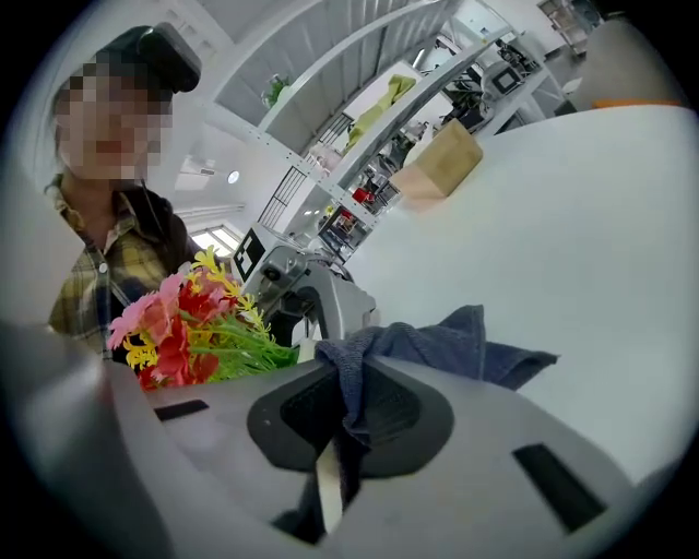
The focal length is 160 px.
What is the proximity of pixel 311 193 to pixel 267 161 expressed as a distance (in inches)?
91.32

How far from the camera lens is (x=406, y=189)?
14.73 inches

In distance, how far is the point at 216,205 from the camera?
4.876 meters

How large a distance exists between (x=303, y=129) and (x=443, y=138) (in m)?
1.050

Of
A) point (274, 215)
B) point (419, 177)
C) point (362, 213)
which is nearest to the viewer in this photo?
point (419, 177)

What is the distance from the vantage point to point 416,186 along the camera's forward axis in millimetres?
299

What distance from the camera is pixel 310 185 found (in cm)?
613.5

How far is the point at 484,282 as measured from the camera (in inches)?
4.50

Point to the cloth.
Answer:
(459, 344)

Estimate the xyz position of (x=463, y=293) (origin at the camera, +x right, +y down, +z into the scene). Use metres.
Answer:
(0.094, 0.017, 0.127)

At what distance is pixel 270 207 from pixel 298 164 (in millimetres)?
7241

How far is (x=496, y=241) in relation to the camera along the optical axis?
0.402 ft

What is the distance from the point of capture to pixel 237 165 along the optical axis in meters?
5.133

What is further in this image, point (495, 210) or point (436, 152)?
point (436, 152)

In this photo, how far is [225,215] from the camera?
18.543ft

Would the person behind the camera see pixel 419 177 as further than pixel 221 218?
No

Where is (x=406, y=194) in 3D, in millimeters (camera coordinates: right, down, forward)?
(140, -212, 411)

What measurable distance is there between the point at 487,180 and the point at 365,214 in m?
0.558
